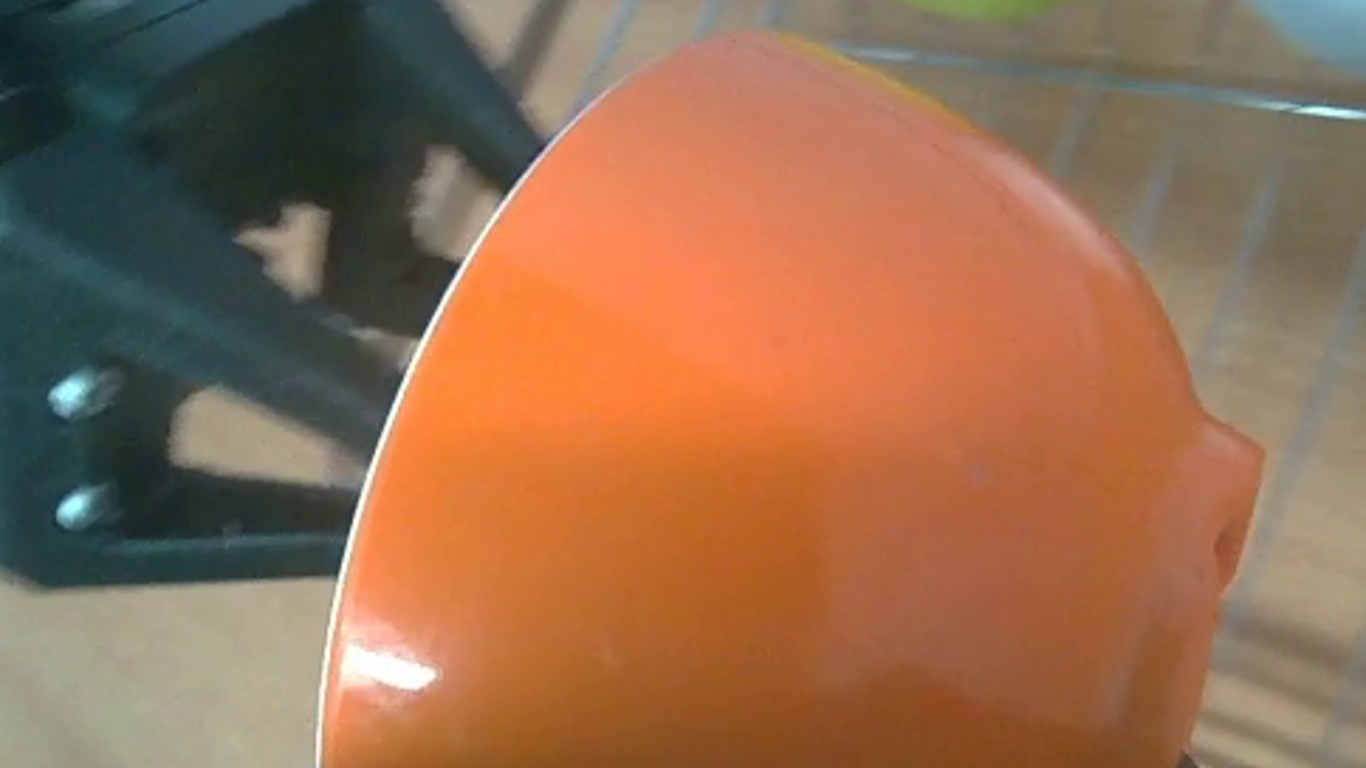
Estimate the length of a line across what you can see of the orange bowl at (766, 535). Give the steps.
True size ≈ 6.7 cm
Edge pixels: (372, 465), (1193, 726)
Size in pixels = sqrt((1193 - 372)^2 + (726 - 465)^2) = 861 px
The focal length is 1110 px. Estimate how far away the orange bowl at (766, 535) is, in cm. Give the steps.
Depth = focal length * true size / size in pixels = 1110 * 6.7 / 861 = 8.6 cm
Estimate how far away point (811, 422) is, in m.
0.080
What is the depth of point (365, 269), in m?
0.213
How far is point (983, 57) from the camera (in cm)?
39.4
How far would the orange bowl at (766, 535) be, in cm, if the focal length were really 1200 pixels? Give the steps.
Depth = focal length * true size / size in pixels = 1200 * 6.7 / 861 = 9.3 cm
